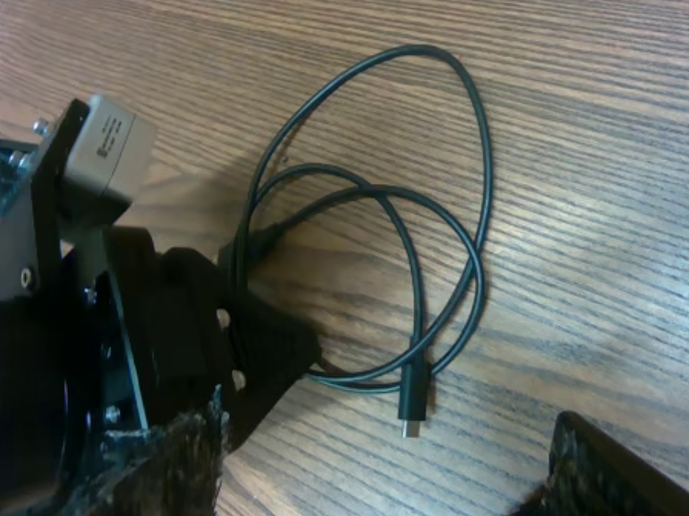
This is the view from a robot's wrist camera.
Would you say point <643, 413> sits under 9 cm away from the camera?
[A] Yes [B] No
[B] No
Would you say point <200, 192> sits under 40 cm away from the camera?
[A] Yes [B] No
[A] Yes
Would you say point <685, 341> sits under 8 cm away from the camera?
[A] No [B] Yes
[A] No
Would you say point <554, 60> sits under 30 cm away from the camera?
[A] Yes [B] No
[A] Yes
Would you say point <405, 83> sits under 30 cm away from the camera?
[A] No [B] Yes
[B] Yes
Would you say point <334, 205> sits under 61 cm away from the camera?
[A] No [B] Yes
[B] Yes
